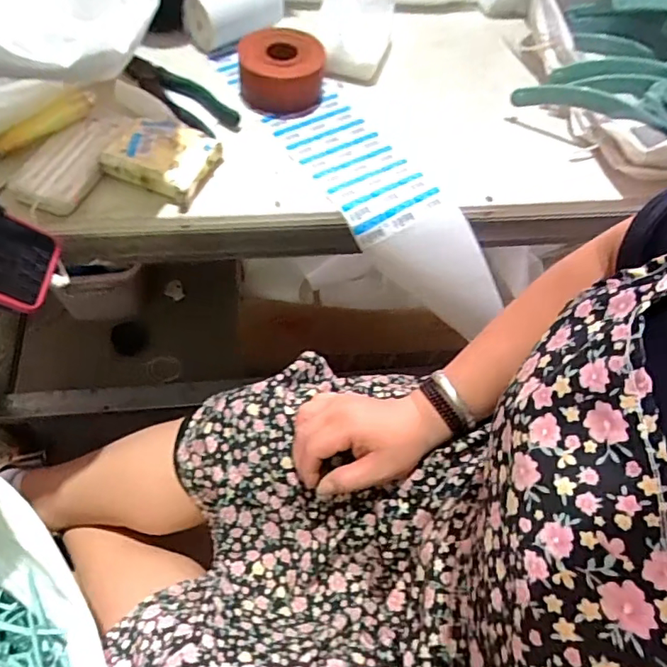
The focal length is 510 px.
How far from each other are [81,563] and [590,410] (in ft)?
2.091

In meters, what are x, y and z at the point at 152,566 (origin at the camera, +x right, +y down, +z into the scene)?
(-0.219, 0.280, 0.588)

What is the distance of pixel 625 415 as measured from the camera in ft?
0.753

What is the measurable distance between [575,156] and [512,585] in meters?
0.528

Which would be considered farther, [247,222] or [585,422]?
[247,222]

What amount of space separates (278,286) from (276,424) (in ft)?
1.088

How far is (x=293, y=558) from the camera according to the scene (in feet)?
1.650

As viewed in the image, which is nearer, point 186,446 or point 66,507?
point 186,446

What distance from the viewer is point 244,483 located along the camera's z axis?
1.602 feet

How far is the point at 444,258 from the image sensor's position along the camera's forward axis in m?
0.561

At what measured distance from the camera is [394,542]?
454 millimetres

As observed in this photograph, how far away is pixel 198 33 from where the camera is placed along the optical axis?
0.655m

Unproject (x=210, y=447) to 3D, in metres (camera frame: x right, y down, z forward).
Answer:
(-0.124, 0.115, 0.499)

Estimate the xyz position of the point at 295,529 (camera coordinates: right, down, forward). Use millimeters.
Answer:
(-38, 193, 496)

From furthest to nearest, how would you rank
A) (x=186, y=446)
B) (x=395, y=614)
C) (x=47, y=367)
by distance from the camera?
1. (x=47, y=367)
2. (x=186, y=446)
3. (x=395, y=614)

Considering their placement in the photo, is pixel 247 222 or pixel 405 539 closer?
pixel 405 539

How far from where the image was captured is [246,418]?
49.8 cm

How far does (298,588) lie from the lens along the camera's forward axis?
0.496 meters

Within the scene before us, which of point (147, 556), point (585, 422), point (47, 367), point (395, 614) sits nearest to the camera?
point (585, 422)

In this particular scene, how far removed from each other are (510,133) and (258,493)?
516 mm

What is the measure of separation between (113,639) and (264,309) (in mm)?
476

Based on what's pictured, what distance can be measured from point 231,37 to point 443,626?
69.8 centimetres

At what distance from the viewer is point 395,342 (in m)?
0.902
